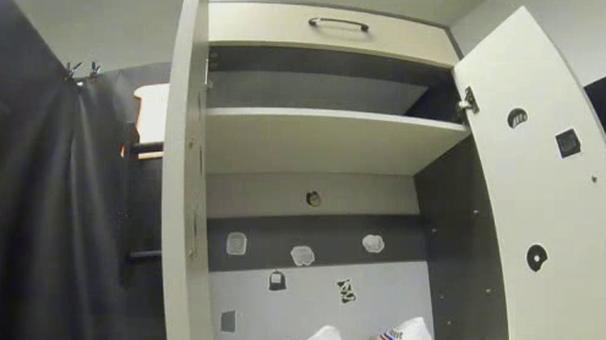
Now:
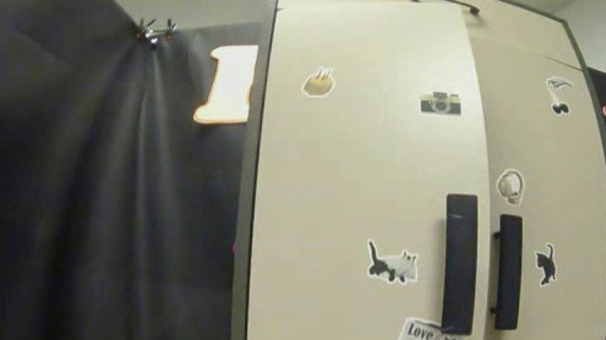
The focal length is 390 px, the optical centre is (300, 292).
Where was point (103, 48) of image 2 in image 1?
[37, 90]
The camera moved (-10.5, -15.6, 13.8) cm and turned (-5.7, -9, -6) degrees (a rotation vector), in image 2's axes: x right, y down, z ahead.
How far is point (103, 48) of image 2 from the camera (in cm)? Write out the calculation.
Same point in image 1: (37, 90)
Lens distortion: too large to triangulate
Depth ≈ 54.6 cm
